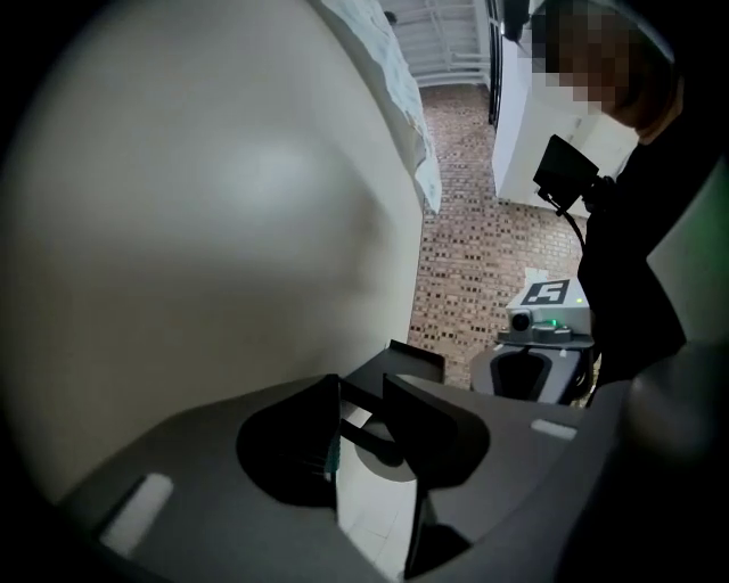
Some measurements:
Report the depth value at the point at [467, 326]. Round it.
Roughly 172 cm.
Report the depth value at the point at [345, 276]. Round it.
Roughly 17 cm.
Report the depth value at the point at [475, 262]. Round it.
Roughly 174 cm.
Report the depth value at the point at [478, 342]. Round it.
Roughly 165 cm.
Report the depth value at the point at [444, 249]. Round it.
Roughly 190 cm.
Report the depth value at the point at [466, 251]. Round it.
Roughly 179 cm.
